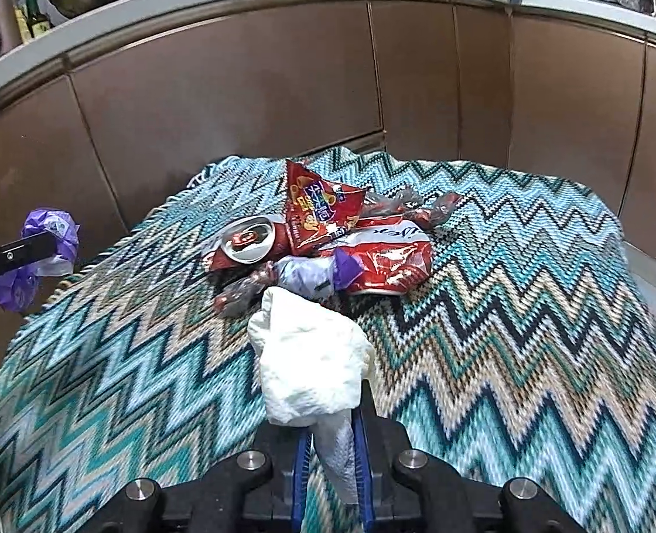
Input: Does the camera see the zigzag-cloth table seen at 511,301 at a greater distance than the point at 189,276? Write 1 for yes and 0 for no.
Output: 0
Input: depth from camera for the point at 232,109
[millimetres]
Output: Around 572 millimetres.
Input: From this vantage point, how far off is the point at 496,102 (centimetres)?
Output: Around 98.1 centimetres.
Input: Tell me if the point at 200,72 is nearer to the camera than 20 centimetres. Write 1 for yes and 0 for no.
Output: 0
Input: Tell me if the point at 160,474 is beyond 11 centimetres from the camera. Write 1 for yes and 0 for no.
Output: 1
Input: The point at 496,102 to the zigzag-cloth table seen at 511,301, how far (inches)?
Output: Around 39.1 inches.
